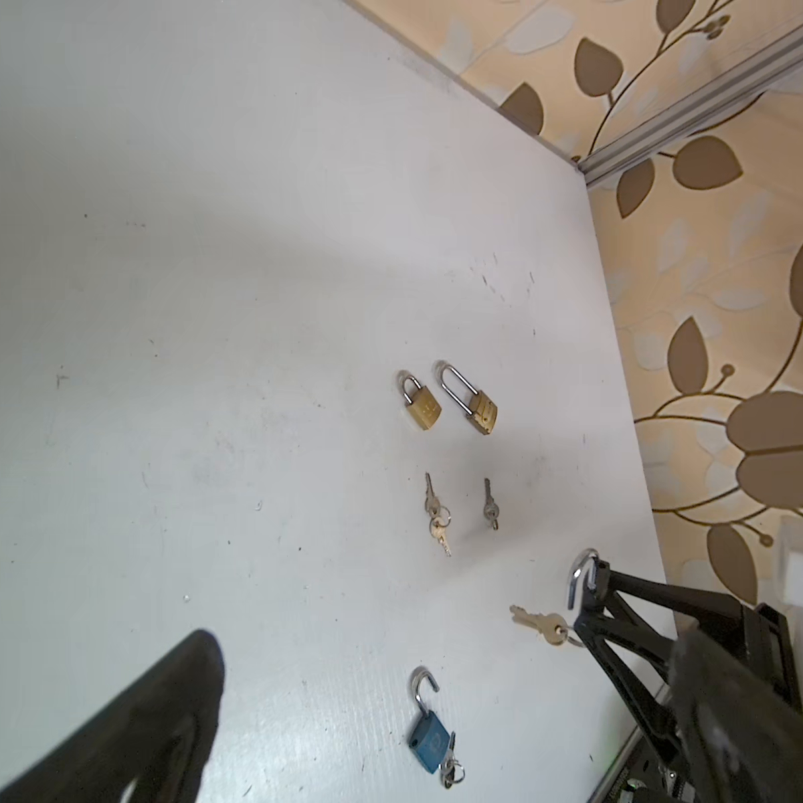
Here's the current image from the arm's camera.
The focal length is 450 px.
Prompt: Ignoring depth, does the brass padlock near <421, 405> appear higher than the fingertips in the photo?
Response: Yes.

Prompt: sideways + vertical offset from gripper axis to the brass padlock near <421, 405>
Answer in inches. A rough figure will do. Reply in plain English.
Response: In the end effector's frame, pointing the fingers straight at the brass padlock near <421, 405> calls for a shift of 1 in to the left and 3 in down.

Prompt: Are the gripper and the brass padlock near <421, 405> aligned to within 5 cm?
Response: No

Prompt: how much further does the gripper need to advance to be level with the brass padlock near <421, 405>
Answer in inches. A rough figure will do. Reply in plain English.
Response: The approach depth from the fingertips to the brass padlock near <421, 405> is about 10 in.

